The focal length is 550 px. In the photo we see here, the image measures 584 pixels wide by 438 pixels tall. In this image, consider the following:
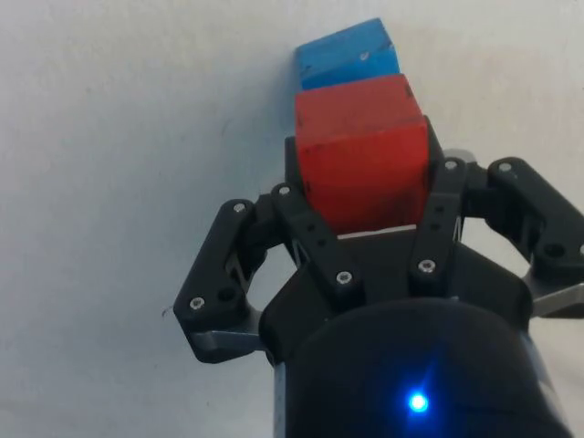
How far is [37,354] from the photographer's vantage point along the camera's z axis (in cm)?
47.1

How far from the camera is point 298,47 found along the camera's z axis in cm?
32.0

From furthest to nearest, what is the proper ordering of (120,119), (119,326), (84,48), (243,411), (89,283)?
(243,411), (119,326), (89,283), (120,119), (84,48)

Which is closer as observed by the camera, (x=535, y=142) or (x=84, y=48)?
(x=84, y=48)

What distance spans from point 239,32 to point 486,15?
14.0 cm

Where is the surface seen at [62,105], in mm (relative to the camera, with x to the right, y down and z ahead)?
(-139, -74, 337)

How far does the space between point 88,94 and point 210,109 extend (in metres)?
0.072

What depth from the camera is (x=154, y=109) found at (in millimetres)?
341

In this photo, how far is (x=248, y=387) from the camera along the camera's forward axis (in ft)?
1.673

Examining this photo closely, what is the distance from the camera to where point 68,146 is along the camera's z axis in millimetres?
354

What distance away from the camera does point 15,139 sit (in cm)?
35.0

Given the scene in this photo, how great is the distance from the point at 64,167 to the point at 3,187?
46 mm

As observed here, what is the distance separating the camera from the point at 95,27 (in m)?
0.310

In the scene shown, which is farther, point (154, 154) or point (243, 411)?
point (243, 411)

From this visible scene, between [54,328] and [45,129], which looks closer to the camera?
[45,129]

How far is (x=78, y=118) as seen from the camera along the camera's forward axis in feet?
1.124

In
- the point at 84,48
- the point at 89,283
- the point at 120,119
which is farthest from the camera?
the point at 89,283

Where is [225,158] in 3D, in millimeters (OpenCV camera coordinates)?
(-45, -46, 364)

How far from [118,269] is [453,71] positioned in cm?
27.2

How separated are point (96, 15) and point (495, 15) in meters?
0.222

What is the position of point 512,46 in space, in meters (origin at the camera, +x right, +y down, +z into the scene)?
(0.127, -0.107, 0.327)

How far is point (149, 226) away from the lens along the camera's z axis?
39.5cm
